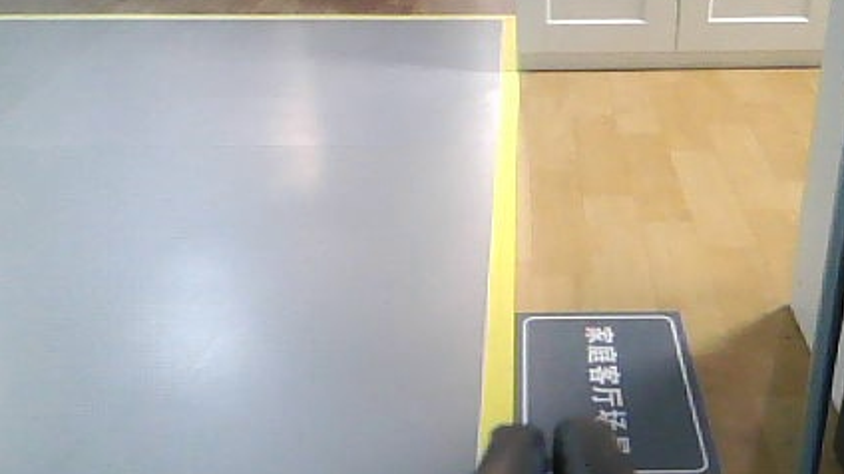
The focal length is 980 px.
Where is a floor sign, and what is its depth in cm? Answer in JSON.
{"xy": [610, 389], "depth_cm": 159.0}
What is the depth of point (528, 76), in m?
2.896
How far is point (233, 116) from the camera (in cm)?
262.1
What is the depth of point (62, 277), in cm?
191.9
